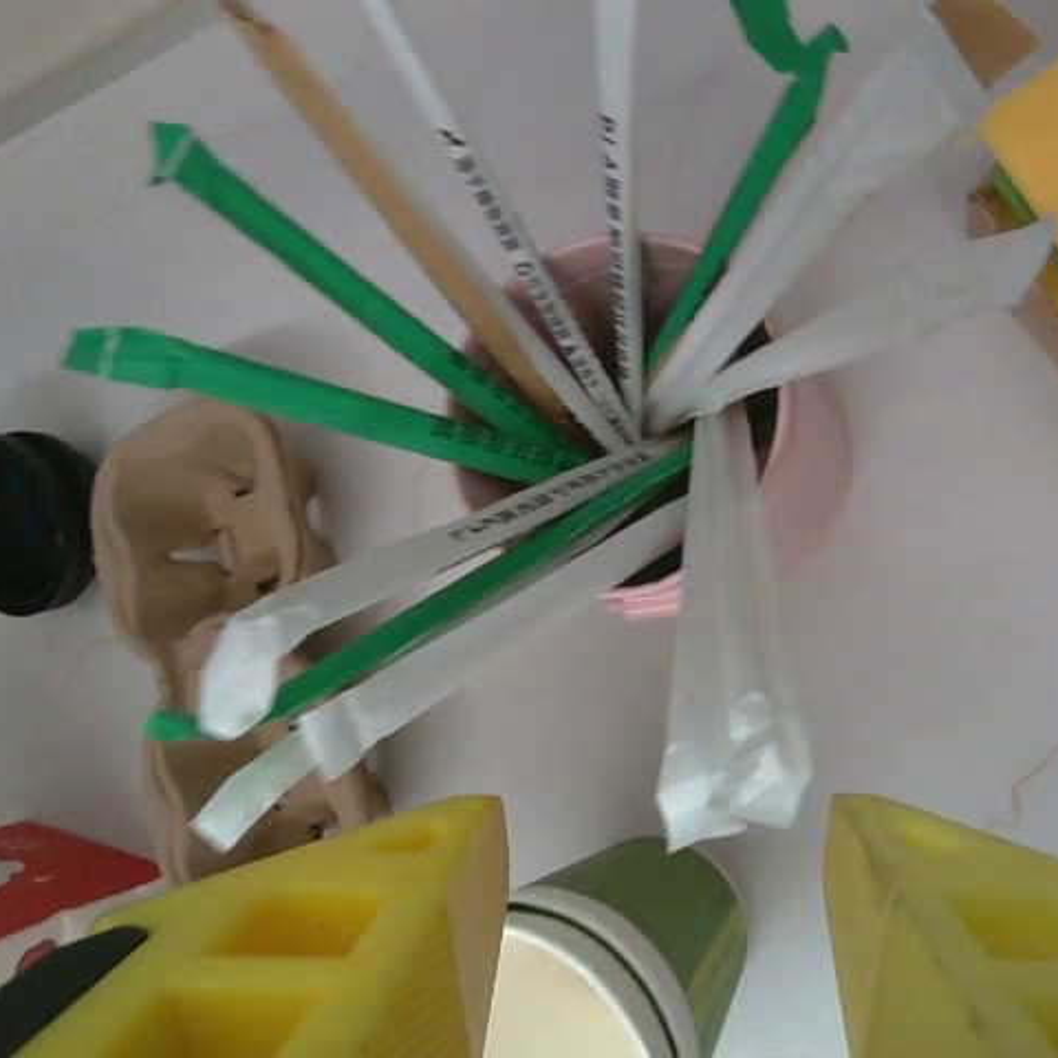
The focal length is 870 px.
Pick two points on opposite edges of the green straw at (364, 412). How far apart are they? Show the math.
Actual span ≈ 12.2 cm
Endpoints: (71, 340), (574, 465)
Span in the image = √((574 - 71)² + (465 - 340)²) = 518 px
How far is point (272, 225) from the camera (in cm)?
18.5
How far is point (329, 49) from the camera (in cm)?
40.5
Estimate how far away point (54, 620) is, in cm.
44.9
